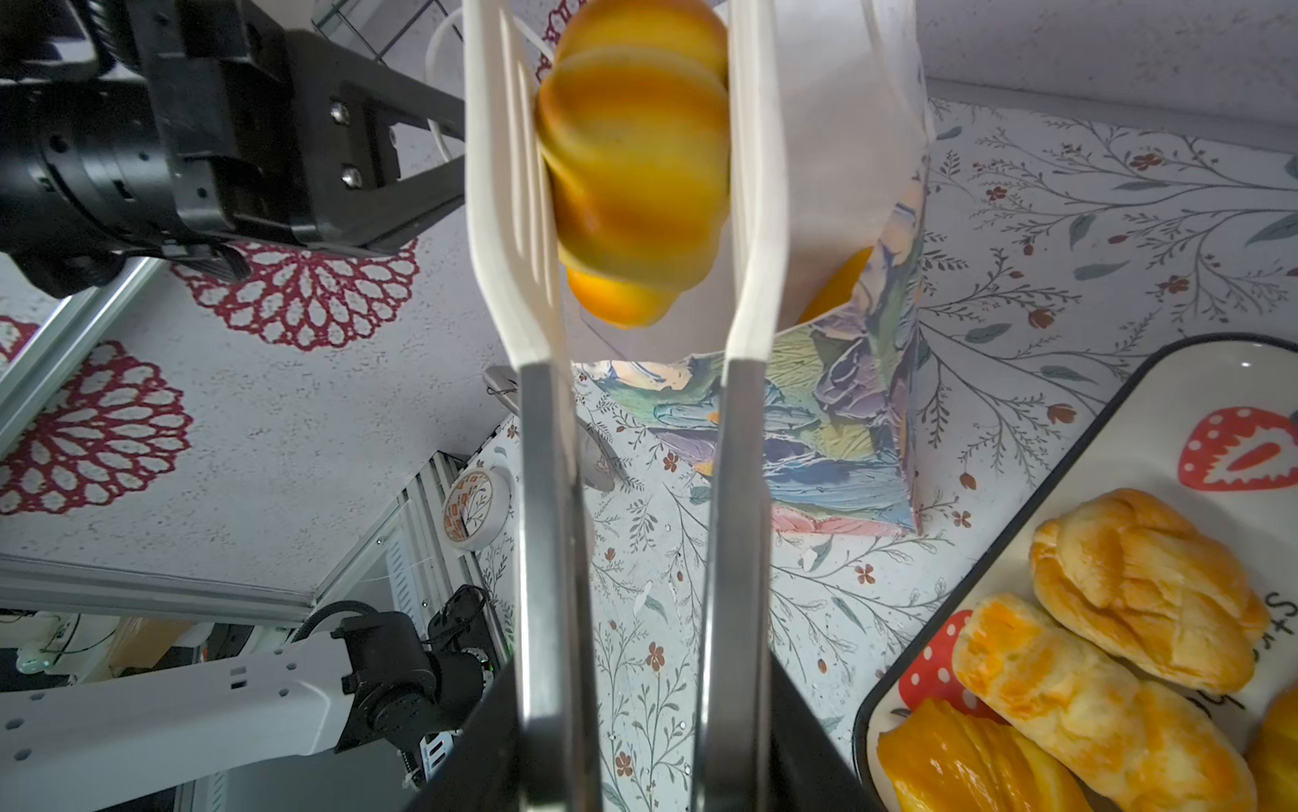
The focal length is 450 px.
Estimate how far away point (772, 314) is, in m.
0.07
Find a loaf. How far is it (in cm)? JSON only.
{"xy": [1133, 739], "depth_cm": 21.2}
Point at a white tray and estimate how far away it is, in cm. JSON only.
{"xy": [1173, 398], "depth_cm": 28.4}
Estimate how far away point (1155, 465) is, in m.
0.28
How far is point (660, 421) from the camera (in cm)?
20.9
